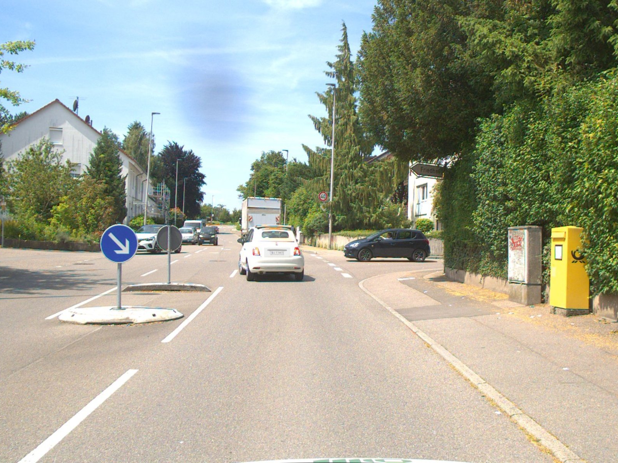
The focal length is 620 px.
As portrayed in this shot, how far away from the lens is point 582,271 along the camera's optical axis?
939 centimetres

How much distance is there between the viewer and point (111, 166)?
37370 millimetres

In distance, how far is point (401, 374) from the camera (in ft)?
21.2

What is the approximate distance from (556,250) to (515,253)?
1.57 meters

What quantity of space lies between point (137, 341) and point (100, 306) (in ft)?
12.7

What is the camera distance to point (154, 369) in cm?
667

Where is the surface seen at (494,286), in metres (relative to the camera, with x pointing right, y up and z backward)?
(3.95, -1.12, -13.21)

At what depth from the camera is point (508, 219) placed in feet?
39.7

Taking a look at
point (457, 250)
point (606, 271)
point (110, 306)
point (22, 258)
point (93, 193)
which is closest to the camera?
point (606, 271)

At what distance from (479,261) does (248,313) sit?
5777 mm

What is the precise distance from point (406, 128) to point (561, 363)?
895cm

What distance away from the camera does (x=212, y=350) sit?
305 inches

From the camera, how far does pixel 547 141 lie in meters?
10.5

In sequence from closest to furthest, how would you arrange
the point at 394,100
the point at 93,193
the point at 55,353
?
the point at 55,353 < the point at 394,100 < the point at 93,193

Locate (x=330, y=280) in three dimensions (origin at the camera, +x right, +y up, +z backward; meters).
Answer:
(0.63, -1.35, -18.17)

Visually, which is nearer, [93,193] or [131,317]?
[131,317]

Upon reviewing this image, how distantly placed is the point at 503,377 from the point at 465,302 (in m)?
5.68

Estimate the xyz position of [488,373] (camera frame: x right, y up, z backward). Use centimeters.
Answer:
(184, -139, -633)

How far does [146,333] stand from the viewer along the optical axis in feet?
29.4

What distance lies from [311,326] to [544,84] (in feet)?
17.1

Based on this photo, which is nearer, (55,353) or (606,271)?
(55,353)

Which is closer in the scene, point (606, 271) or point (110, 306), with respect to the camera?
point (606, 271)

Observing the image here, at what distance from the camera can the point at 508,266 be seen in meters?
12.5
